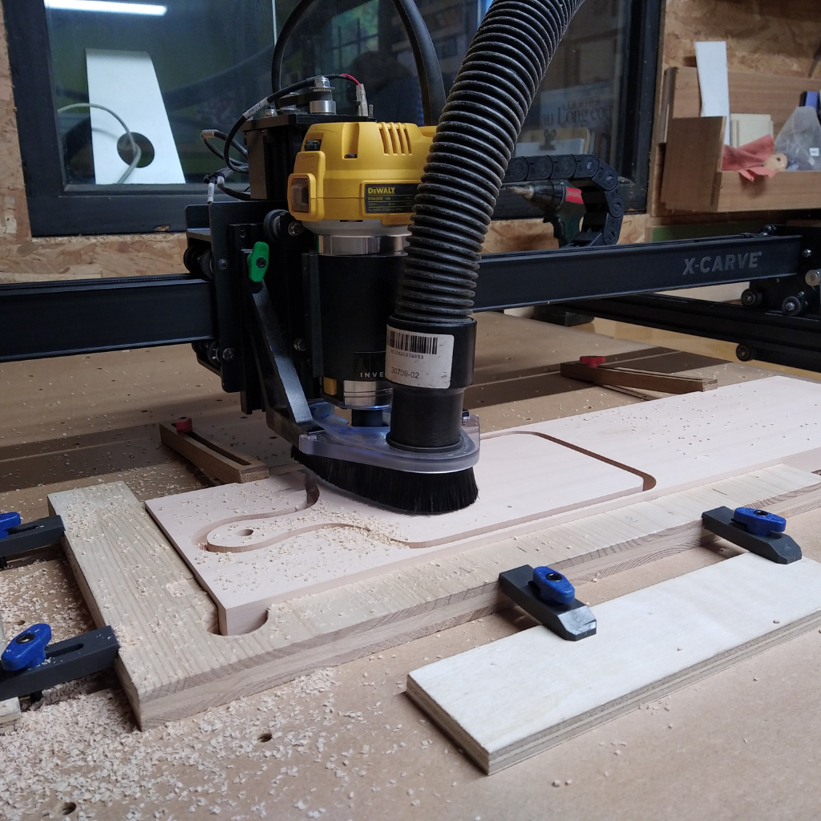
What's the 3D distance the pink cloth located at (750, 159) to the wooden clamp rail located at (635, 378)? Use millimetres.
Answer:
Approximately 808 mm.
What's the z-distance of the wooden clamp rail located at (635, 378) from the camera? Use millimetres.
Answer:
Its depth is about 1115 mm.
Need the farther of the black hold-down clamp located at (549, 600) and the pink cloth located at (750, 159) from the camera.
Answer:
It would be the pink cloth.
